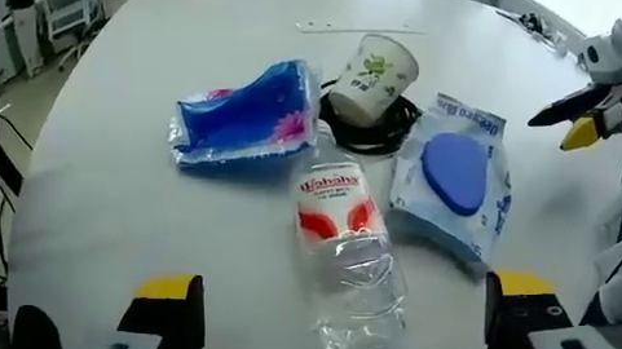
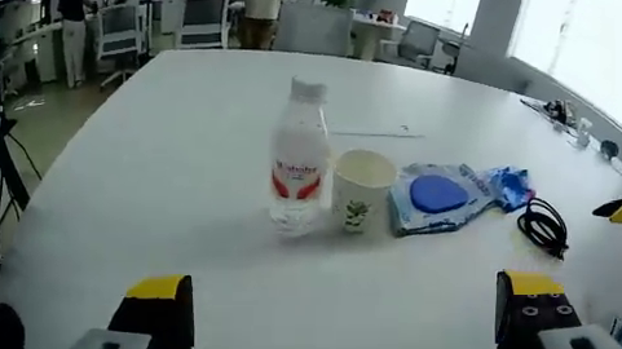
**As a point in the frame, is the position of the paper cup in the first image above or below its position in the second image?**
Above

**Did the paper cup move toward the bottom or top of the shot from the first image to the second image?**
Bottom

